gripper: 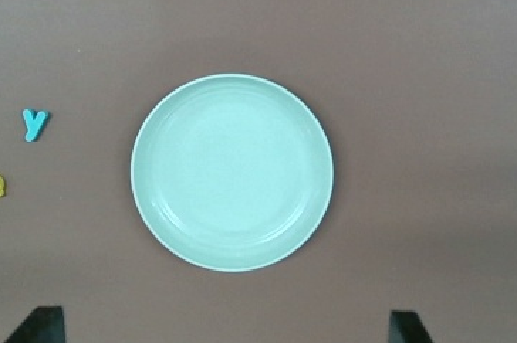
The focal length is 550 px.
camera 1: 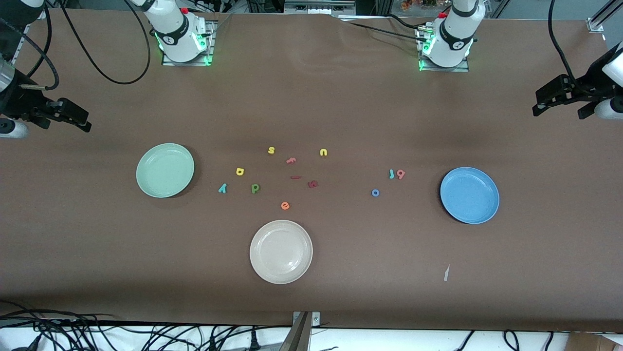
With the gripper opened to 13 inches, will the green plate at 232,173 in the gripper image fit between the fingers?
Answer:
yes
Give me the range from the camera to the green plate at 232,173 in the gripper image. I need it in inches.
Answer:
approx. 22 inches
